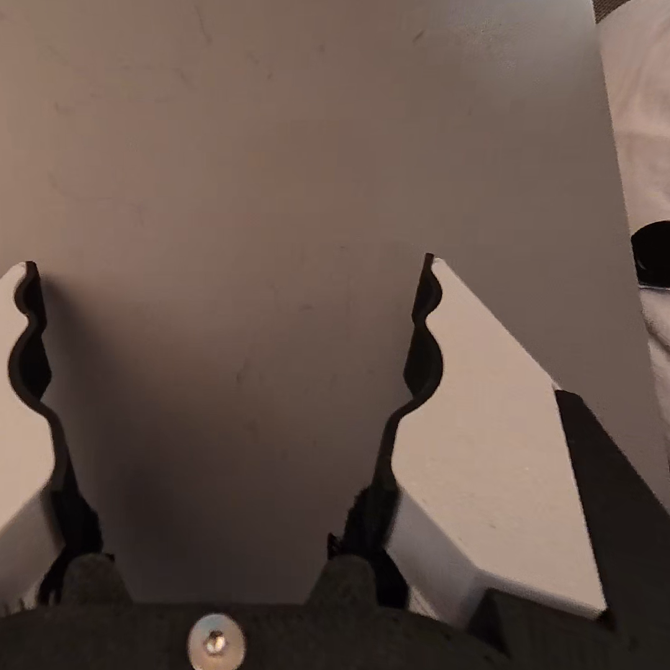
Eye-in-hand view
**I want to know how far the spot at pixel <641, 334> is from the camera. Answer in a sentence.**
The estimated depth of the spot at pixel <641, 334> from the camera is 22.4 cm.

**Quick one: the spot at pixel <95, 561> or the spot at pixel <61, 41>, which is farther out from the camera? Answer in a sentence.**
Depth comparison of the spot at pixel <61, 41> and the spot at pixel <95, 561>: the farther is the spot at pixel <61, 41>.

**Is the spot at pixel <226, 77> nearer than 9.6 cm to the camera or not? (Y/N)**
N

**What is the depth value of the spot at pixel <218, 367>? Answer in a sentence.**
The distance between the lens and the spot at pixel <218, 367> is 15.8 cm.

